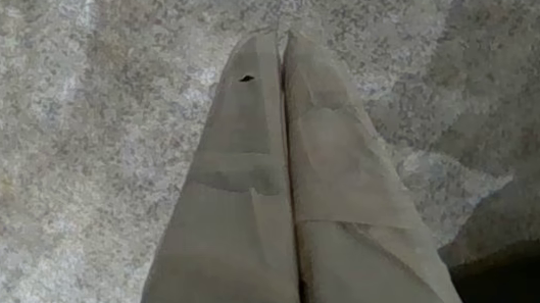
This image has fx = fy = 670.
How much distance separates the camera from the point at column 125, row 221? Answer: Estimated at 50.1 cm.
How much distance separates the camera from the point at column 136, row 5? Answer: Estimated at 42.1 cm.
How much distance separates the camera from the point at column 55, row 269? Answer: Estimated at 52.2 cm.
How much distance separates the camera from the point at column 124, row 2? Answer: Estimated at 42.0 cm.
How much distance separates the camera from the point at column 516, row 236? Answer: Estimated at 51.4 cm.
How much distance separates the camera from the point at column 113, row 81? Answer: Estimated at 44.6 cm.
